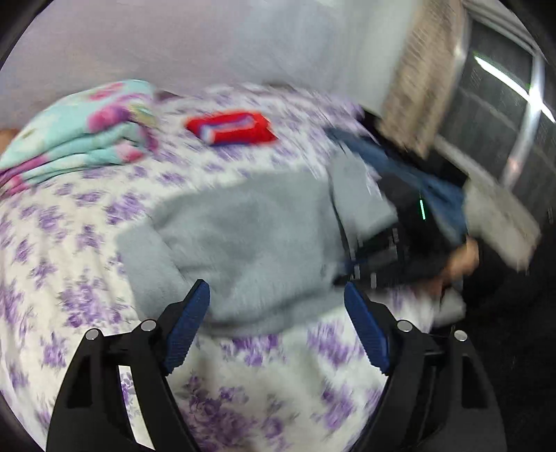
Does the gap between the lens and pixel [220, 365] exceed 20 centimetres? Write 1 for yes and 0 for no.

0

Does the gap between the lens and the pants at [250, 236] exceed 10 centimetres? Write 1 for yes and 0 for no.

1

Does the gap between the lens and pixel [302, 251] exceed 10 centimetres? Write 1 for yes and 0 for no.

1

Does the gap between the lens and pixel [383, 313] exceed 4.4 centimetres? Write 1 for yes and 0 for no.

1

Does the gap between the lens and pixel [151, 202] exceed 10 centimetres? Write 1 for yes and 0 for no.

1

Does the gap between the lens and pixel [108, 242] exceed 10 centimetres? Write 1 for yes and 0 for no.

1

